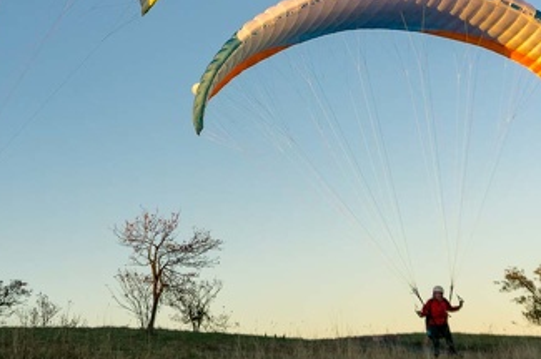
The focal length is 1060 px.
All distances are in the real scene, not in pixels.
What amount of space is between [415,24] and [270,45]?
118 inches

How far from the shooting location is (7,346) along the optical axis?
19.6m

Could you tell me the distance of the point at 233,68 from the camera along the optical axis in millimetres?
20169

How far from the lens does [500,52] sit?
22035 mm

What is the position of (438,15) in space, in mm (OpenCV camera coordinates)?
(3261, -3213, 21083)

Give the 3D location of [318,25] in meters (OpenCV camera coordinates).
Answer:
(0.92, -2.97, 20.54)

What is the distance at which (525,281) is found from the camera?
1655 inches

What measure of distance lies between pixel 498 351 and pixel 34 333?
9.54 m

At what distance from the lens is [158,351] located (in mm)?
20054

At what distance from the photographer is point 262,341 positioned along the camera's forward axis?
23344 millimetres

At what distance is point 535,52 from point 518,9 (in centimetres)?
123

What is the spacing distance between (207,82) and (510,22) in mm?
6181

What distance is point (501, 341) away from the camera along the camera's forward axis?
85.8ft

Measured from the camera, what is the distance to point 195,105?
64.3ft

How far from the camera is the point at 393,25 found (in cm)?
2143

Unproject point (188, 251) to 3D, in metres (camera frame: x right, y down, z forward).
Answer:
(-2.85, 2.51, 36.91)
